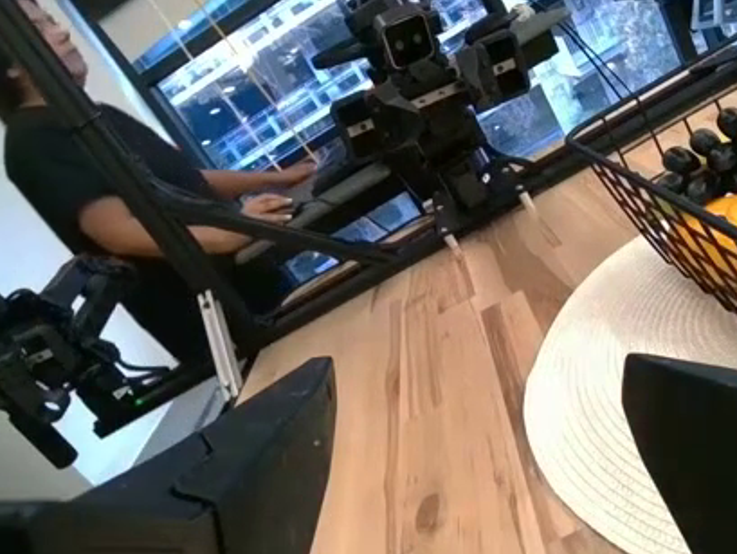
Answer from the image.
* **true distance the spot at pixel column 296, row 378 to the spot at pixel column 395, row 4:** 57.1 cm.
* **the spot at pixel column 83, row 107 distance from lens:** 72.7 cm.
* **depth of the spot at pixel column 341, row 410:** 54.0 cm.
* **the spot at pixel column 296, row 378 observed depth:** 9.7 cm.
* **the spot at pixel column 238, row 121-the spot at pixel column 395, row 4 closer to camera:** The spot at pixel column 395, row 4.
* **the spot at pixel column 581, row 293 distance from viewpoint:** 46.6 cm.
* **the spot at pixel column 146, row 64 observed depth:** 319.0 cm.
